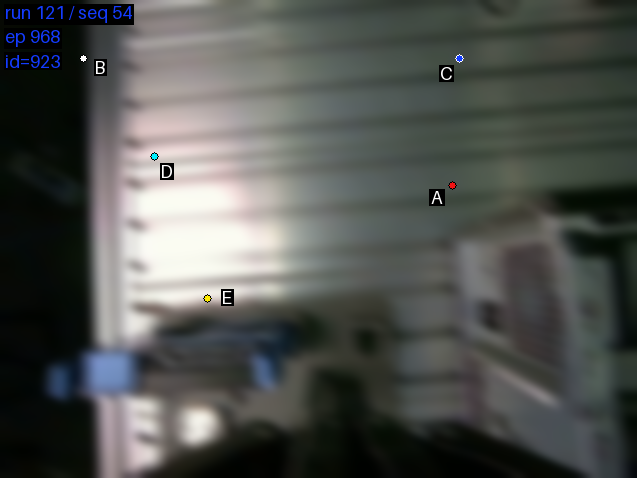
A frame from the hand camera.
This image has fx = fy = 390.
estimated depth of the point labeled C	373 millimeters.
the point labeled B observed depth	1260 millimeters.
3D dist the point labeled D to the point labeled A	284 millimeters.
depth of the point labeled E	367 millimeters.
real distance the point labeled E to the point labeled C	330 millimeters.
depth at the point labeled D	378 millimeters.
